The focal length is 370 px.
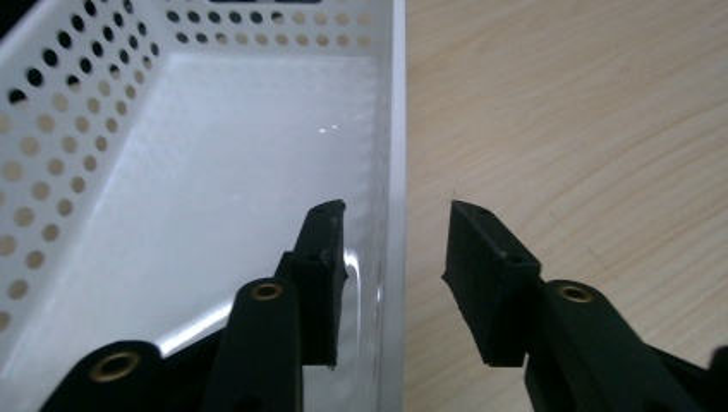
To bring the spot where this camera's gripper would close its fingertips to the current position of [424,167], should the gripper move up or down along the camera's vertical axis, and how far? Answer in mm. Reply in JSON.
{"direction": "up", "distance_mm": 30}

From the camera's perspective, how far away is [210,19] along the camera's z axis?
0.820 feet

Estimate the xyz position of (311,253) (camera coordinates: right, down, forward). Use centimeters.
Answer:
(-1.1, 0.9, 7.6)

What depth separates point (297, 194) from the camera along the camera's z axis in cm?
20.9

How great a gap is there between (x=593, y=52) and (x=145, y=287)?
32.6cm

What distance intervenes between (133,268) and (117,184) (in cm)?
5.7

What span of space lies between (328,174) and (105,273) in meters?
0.125

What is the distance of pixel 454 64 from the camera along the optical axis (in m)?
0.265

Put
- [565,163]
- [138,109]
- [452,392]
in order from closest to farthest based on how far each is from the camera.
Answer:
[452,392] < [565,163] < [138,109]

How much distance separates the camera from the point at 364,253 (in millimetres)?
189

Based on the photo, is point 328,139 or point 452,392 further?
point 328,139

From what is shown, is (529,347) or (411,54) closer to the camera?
(529,347)

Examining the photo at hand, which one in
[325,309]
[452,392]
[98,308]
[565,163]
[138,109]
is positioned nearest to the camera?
[325,309]

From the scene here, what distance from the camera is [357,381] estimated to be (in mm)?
157

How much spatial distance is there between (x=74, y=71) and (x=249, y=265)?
13.9 centimetres

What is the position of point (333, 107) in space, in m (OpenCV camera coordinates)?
(-0.020, -0.065, 0.243)

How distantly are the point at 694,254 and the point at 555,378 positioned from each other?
177mm

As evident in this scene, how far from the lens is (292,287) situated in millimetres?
70

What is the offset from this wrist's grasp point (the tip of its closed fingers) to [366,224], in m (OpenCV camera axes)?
(-0.008, 0.002, 0.085)

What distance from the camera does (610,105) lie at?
24.0 cm

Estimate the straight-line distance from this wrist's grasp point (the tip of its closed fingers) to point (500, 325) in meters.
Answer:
0.044

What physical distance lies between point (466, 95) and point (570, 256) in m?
0.123

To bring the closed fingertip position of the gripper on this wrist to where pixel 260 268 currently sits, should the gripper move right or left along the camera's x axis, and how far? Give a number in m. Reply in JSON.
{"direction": "left", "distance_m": 0.062}

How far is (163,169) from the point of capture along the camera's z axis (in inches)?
8.65

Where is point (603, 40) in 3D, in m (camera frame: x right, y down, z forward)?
(0.179, -0.124, 0.276)

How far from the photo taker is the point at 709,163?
0.703 feet
